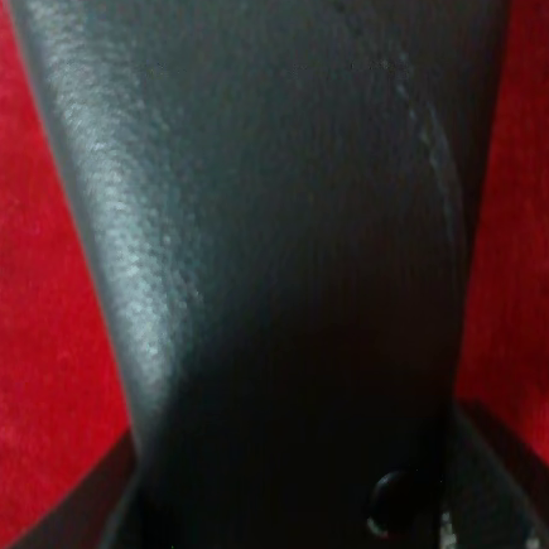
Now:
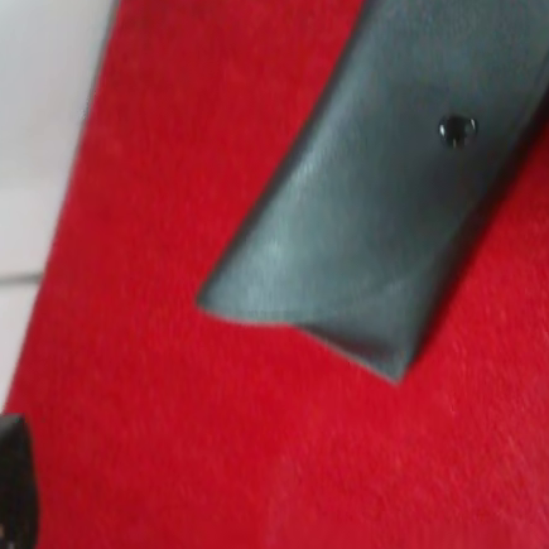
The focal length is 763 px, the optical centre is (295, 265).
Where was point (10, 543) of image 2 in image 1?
on the gripper
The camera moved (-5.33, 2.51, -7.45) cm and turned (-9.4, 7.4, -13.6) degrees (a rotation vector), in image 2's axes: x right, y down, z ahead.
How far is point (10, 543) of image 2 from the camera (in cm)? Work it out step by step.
In image 1: it moves with the camera, so can't triangulate
Depth ≈ 10.9 cm
